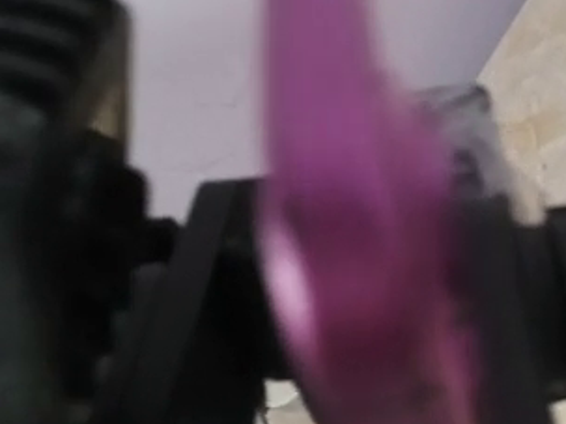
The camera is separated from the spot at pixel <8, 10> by 9.3 centimeters.
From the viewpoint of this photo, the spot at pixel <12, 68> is 8.7 centimeters away.
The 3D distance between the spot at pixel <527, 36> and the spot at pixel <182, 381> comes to 52.2 centimeters.
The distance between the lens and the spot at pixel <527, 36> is 61.8 centimeters.
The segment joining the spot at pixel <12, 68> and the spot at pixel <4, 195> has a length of 1.3 centimeters.
